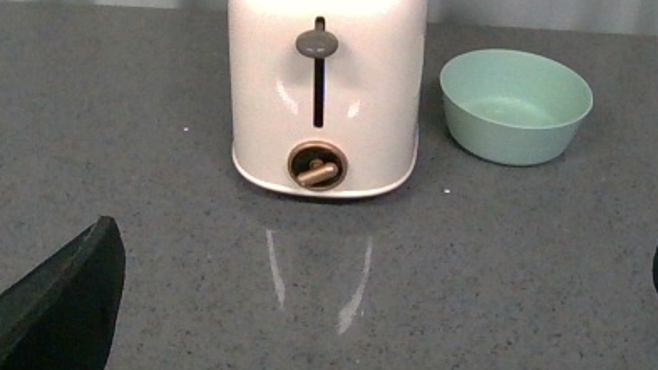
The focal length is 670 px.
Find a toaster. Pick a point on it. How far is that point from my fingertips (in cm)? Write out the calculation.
Where the fingertips would meet: pixel (382, 245), depth ≈ 10.2 cm
Toaster: pixel (327, 35), depth ≈ 37.5 cm
Ahead = object depth - fingertip depth = 37.5 - 10.2 = 27.3 cm
Right of the fingertips ≈ -0.7 cm
Down from the fingertips ≈ -6.0 cm
Straight-line distance = sqrt(ahead^2 + right^2 + down^2) = sqrt(27.3^2 + (-0.7)^2 + (-6.0)^2) = 28.0 cm
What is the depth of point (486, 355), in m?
0.365
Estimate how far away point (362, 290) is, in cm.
40.5
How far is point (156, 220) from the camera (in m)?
0.453
